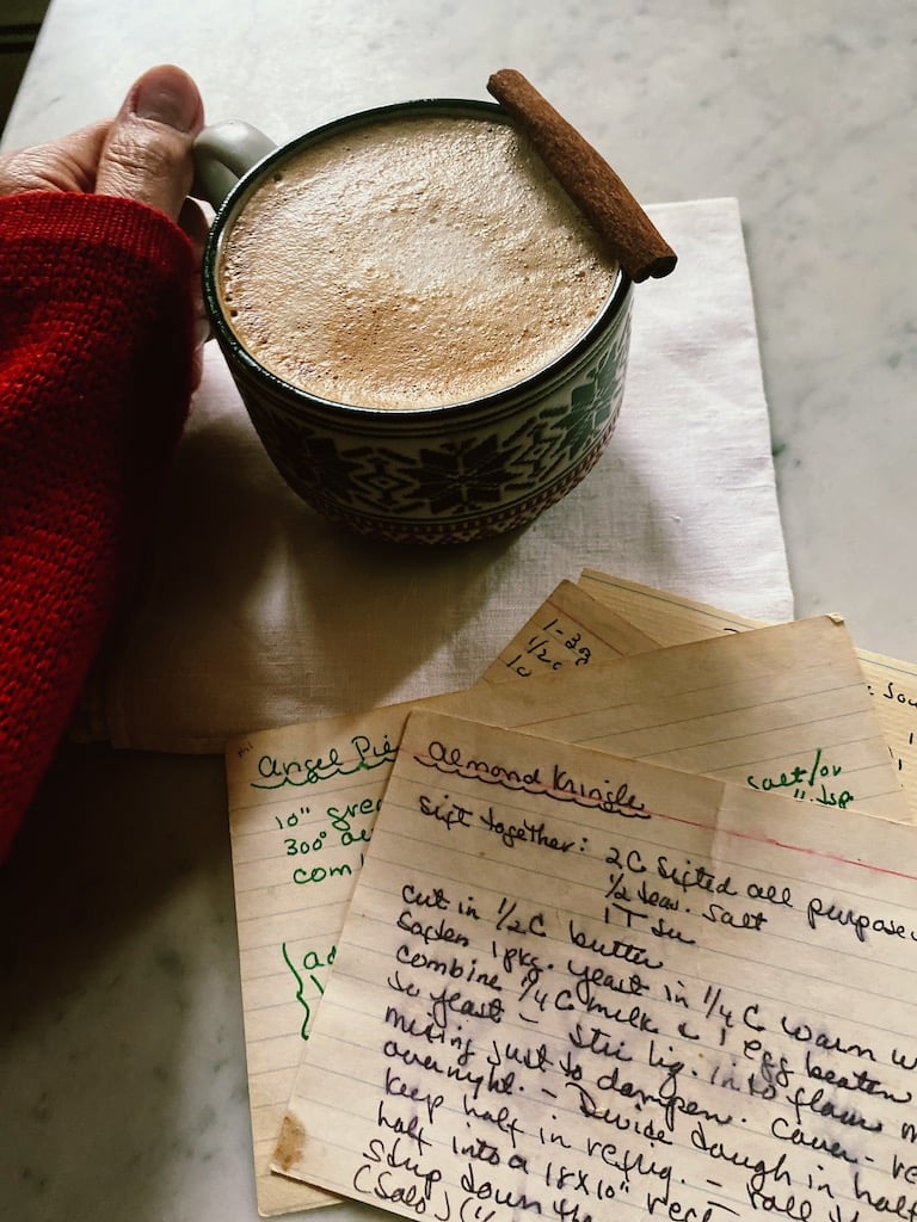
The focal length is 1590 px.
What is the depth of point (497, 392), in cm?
36.2
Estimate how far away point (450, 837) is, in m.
0.39
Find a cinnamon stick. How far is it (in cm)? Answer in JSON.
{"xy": [584, 179], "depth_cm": 39.0}
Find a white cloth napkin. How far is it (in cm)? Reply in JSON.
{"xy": [451, 610], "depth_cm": 42.9}
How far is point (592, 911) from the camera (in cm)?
38.2
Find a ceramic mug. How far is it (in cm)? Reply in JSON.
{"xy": [416, 445], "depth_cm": 36.8}
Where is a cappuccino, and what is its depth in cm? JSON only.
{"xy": [412, 265], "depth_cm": 39.1}
